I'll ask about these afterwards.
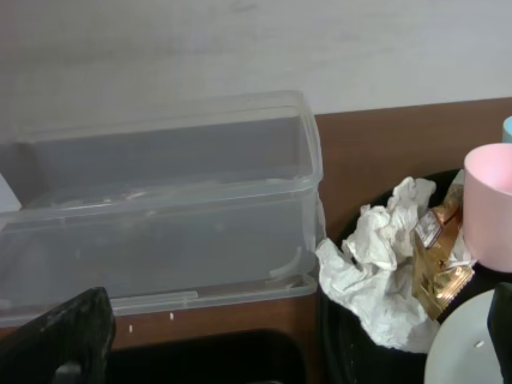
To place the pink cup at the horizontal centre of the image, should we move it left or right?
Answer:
left
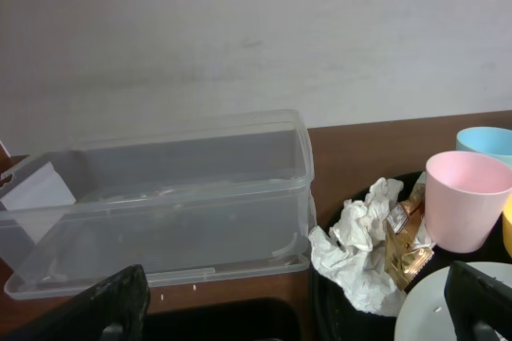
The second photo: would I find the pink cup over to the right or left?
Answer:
right
